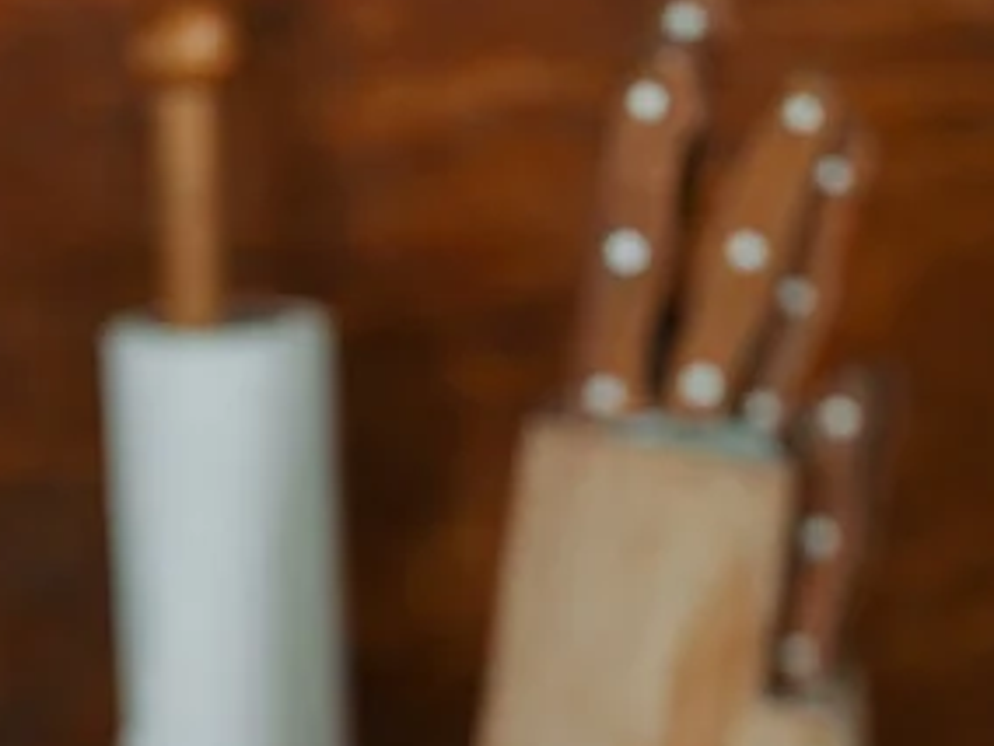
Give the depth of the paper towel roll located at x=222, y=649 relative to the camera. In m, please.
1.600 m
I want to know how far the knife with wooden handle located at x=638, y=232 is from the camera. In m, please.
1.540 m
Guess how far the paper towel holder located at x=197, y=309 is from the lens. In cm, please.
160.5 cm
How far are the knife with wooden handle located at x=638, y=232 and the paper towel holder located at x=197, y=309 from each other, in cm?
16.2 cm
